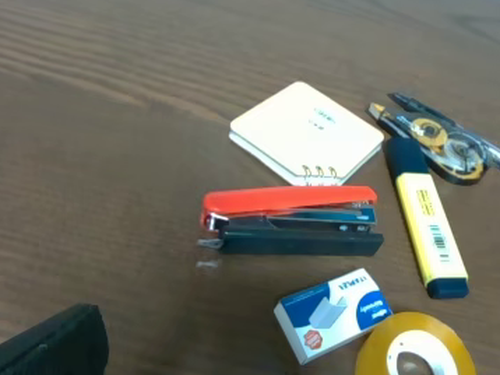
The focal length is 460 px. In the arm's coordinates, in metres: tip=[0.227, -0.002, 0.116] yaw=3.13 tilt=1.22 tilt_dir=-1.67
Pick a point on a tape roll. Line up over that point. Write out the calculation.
Tape roll: at (411, 332)
Where the gripper would land: below the picture
Error right in the picture ≈ 0.077 m
Error up in the picture ≈ 0.053 m
Picture right, in the arm's axes = (cos(yaw), sin(yaw)) = (cos(3.13), sin(3.13)) = (-1.000, 0.012)
Picture up, in the arm's axes = (-sin(yaw), cos(yaw)) = (-0.012, -1.000)
Move = error right × picture right + error up × picture up = 0.077 × (-1.000, 0.012) + 0.053 × (-0.012, -1.000) = (-0.078, -0.052) m
Target = tip + move = (0.227, -0.002) + (-0.078, -0.052) = (0.149, -0.054) m
Length of the move = √((-0.078)² + (-0.052)²) = 0.094 m
Lined up before the move (within 0.02 m)? 0.094 ≥ 0.02, so no
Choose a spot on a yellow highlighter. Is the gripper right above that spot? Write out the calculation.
Yellow highlighter: at (442, 269)
Where the gripper would land: below the picture
Error right in the picture ≈ 0.103 m
Error up in the picture ≈ 0.093 m
Picture right, in the arm's axes = (cos(yaw), sin(yaw)) = (cos(3.13), sin(3.13)) = (-1.000, 0.012)
Picture up, in the arm's axes = (-sin(yaw), cos(yaw)) = (-0.012, -1.000)
Move = error right × picture right + error up × picture up = 0.103 × (-1.000, 0.012) + 0.093 × (-0.012, -1.000) = (-0.104, -0.092) m
Target = tip + move = (0.227, -0.002) + (-0.104, -0.092) = (0.123, -0.094) m
Length of the move = √((-0.104)² + (-0.092)²) = 0.139 m
Lined up (within 0.02 m)? 0.139 ≥ 0.02, so no
